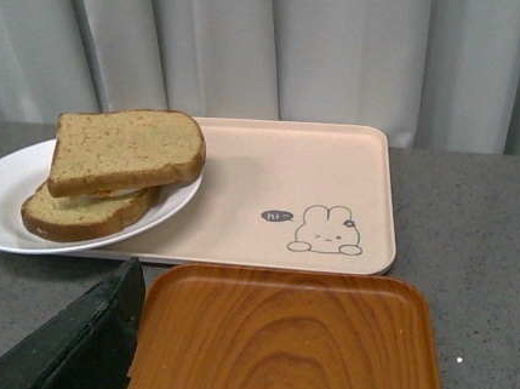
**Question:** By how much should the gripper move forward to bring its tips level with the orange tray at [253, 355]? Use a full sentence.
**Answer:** To be level with the orange tray at [253, 355], the gripper must still advance 15.8 cm.

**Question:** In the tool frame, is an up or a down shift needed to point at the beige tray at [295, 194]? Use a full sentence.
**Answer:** To aim directly at the beige tray at [295, 194], the end effector must shift, in its own frame, down.

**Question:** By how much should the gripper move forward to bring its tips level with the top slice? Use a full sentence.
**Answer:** To be level with the top slice, the gripper must still advance 32.4 cm.

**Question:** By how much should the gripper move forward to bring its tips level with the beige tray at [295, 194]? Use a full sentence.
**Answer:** To be level with the beige tray at [295, 194], the gripper must still advance 36.0 cm.

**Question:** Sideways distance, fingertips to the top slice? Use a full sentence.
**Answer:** The off-center distance of the top slice from the gripper centerline is 17.2 cm left.

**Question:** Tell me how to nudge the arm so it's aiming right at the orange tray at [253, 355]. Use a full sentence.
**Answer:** Aligning the claw with the orange tray at [253, 355] in the tool frame takes 3.8 cm left and 23.0 cm down.

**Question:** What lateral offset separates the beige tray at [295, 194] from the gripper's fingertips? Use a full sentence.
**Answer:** The horizontal offset in the image from the tool tip to the beige tray at [295, 194] is 0.8 cm left.

